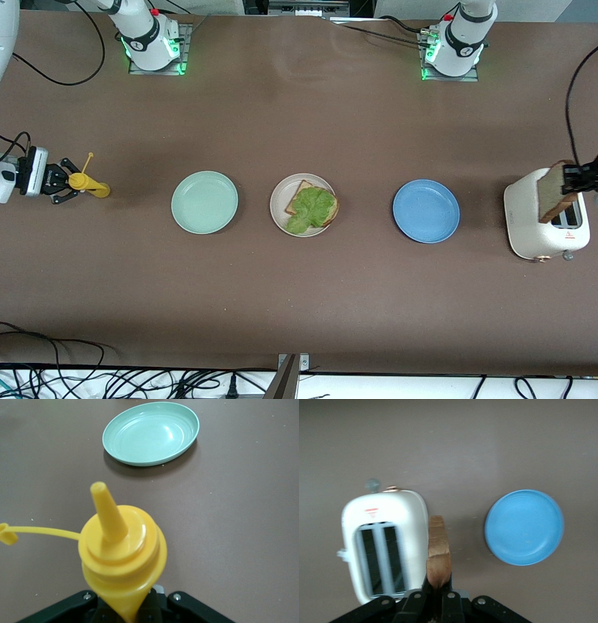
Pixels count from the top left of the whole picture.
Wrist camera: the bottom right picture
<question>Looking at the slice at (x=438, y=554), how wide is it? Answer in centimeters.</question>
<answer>1.8 centimetres.</answer>
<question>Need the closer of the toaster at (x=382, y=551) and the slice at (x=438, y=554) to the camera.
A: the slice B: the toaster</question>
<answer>A</answer>
